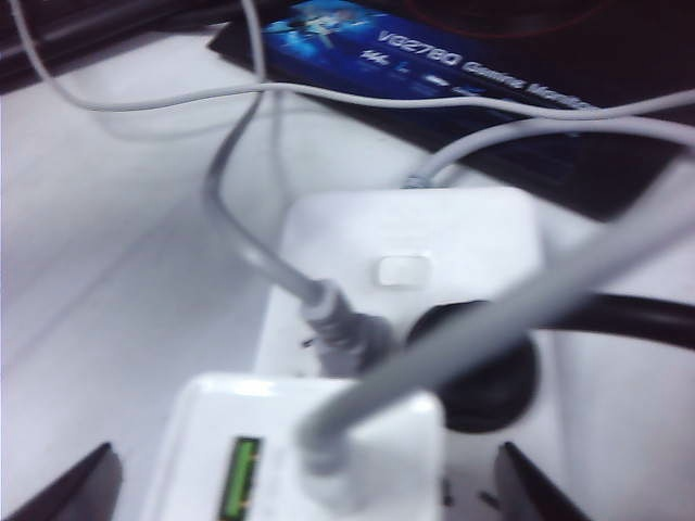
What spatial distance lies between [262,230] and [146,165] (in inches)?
3.35

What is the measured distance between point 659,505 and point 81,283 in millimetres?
242

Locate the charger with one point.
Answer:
(292, 456)

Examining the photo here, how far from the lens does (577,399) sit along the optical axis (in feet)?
0.557

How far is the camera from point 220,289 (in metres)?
0.216

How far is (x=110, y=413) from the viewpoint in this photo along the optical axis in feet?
0.639

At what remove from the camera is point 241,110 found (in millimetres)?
276

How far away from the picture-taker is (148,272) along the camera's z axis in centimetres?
22.7

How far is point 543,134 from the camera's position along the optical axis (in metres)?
0.219

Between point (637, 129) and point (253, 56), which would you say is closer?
point (637, 129)

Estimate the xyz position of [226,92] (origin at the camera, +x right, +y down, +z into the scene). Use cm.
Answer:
(-7.3, -9.5, 28.4)

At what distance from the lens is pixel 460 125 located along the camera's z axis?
8.97 inches

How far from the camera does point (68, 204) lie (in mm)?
259

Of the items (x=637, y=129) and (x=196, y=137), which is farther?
(x=196, y=137)

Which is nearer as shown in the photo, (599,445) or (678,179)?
(599,445)

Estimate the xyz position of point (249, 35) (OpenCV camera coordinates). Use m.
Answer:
(-0.060, -0.128, 0.284)

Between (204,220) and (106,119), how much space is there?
0.357 feet

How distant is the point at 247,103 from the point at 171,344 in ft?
0.471
